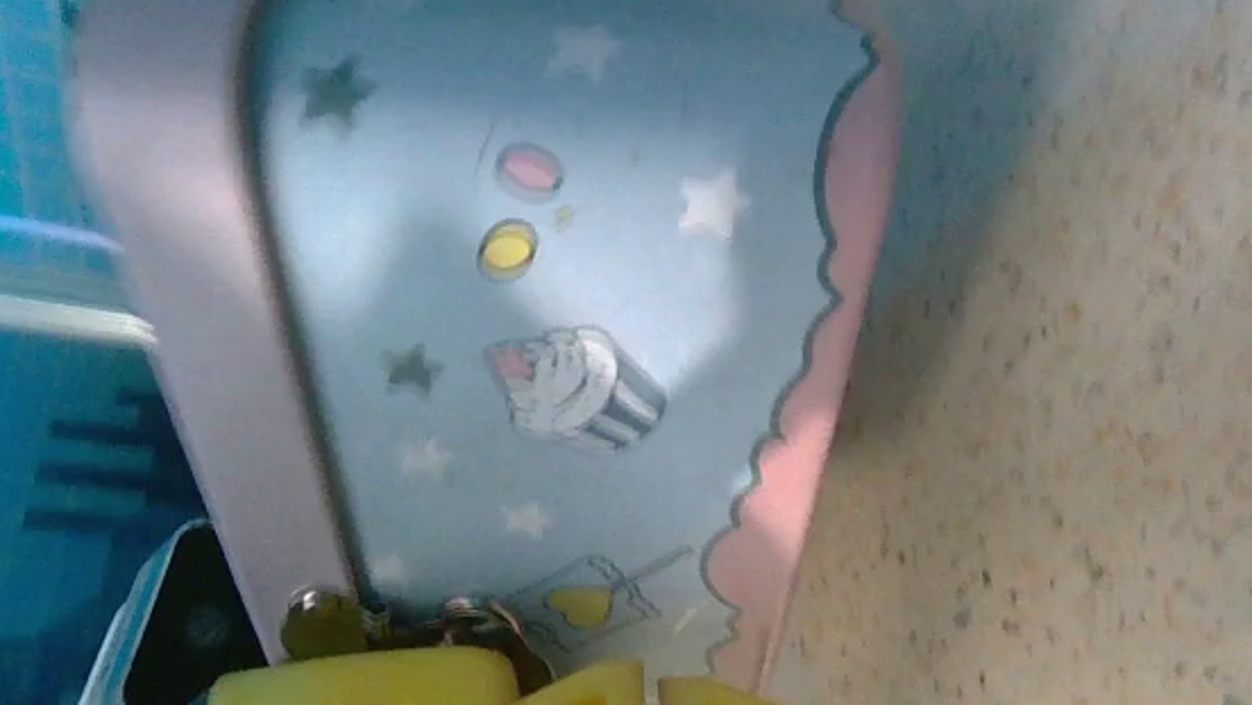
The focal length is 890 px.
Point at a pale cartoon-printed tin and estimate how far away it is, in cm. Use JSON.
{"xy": [488, 148], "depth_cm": 8.5}
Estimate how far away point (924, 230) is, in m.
0.198
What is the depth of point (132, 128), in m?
0.082
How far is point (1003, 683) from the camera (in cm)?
15.9
